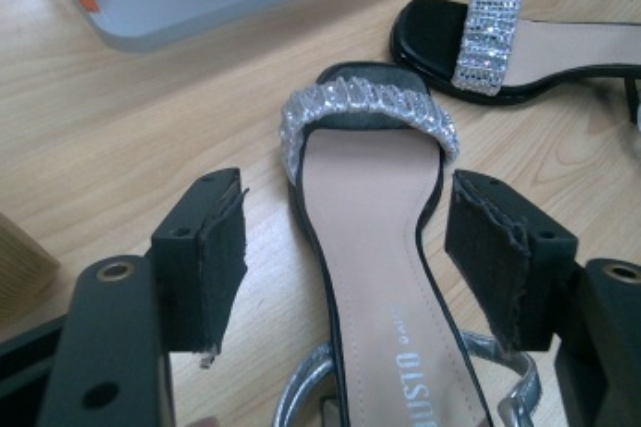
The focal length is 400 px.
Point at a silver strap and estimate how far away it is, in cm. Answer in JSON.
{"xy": [488, 50], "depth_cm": 24.9}
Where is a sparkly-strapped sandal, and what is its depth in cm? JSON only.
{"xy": [366, 126], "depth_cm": 23.1}
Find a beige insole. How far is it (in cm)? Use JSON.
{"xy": [553, 47], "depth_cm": 28.2}
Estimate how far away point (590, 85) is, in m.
0.304
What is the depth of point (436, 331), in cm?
15.3
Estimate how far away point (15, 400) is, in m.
0.061
